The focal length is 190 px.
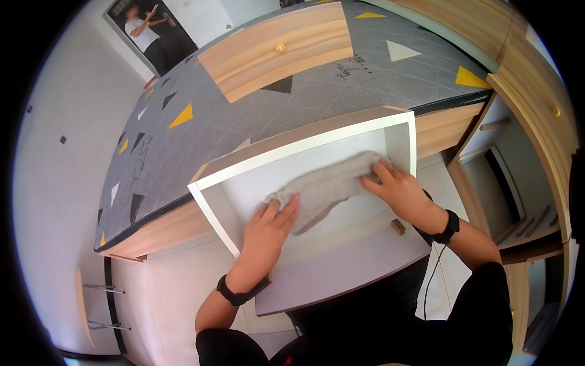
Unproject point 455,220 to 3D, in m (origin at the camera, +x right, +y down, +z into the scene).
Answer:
(0.272, 0.041, 0.241)

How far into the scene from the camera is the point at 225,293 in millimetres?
286

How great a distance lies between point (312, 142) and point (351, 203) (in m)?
0.241

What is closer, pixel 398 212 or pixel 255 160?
pixel 255 160

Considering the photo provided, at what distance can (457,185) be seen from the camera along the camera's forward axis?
563 mm

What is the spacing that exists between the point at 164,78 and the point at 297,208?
155.2 centimetres

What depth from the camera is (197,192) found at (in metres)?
0.249

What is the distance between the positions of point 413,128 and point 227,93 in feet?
1.538

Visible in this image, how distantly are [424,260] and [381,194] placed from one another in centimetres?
29.0

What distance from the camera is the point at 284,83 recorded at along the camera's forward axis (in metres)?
0.436

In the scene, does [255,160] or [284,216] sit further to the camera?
[284,216]

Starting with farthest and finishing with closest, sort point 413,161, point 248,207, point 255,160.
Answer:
point 248,207 → point 413,161 → point 255,160

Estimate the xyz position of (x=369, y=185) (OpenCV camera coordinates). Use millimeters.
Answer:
(122, -19, 309)

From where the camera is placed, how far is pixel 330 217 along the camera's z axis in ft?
1.445

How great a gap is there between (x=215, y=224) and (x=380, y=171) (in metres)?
0.290

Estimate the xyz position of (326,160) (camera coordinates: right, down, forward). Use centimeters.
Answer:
(5.2, -6.6, 34.4)

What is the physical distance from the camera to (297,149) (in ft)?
0.783

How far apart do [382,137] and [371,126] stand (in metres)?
0.128

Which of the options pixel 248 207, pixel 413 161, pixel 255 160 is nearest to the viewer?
pixel 255 160

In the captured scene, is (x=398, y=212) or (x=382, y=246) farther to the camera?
(x=382, y=246)

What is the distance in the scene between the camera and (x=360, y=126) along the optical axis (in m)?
0.237

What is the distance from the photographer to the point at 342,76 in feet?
1.269

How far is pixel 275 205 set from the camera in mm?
335
